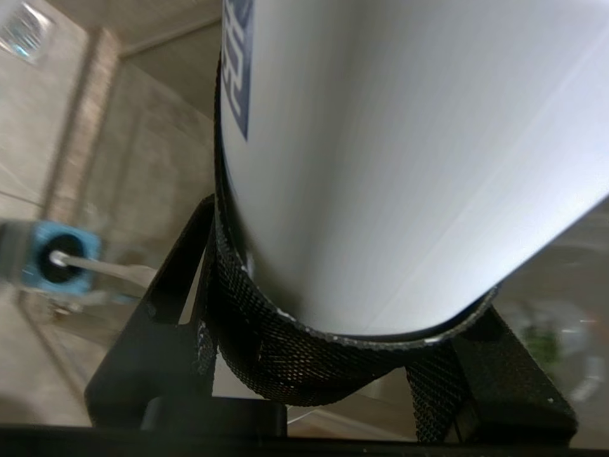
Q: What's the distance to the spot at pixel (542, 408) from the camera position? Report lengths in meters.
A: About 0.075 meters.
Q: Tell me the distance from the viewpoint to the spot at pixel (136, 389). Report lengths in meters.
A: About 0.068 meters.
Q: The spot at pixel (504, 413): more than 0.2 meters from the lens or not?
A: Nope.
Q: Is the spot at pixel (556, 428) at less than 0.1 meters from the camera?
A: Yep.
